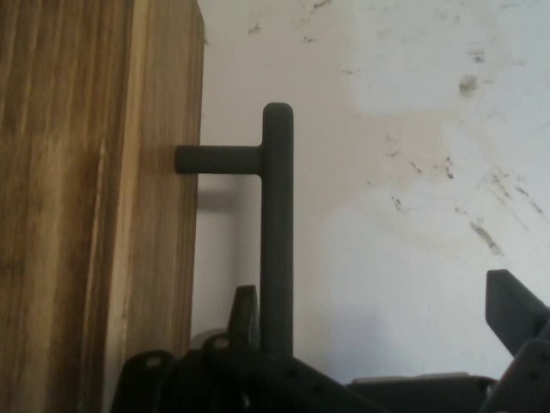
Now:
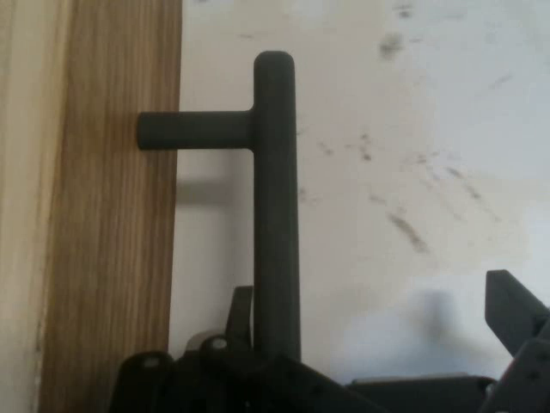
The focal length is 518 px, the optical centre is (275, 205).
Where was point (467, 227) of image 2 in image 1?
[532, 235]
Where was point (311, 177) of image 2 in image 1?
[405, 192]
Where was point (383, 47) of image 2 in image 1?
[462, 86]
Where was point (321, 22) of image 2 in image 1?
[410, 63]
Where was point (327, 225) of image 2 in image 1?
[419, 232]
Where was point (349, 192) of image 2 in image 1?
[436, 205]
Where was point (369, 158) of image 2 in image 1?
[451, 177]
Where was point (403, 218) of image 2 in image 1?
[481, 227]
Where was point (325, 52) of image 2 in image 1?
[413, 89]
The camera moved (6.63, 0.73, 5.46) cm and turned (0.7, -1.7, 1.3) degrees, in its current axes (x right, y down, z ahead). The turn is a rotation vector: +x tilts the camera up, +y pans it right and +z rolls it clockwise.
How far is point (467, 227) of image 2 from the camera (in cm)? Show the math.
Match in image 1: (532, 235)
Lens distortion: small
Without the rotation = (532, 235) rotated by (-0.7, 1.7, -1.3) degrees = (552, 236)
Shift in x = 552 - 467 = 85 px
Pixels from centre = 552 - 275 = 277 px
Depth = (focal length * move right - pixels from centre * move ahead) / shift = (518 * 6.63 - 277 * 5.46) / 85 = (3434.34 - 1512.42) / 85 = 1921.92 / 85 = 22.6 cm
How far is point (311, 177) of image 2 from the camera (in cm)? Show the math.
Match in image 1: (405, 192)
Lens distortion: small
Without the rotation = (405, 192) rotated by (-0.7, 1.7, -1.3) degrees = (421, 195)
Shift in x = 421 - 311 = 110 px
Pixels from centre = 421 - 275 = 146 px
Depth = (focal length * move right - pixels from centre * move ahead) / shift = (518 * 6.63 - 146 * 5.46) / 110 = (3434.34 - 797.16) / 110 = 2637.18 / 110 = 24.0 cm
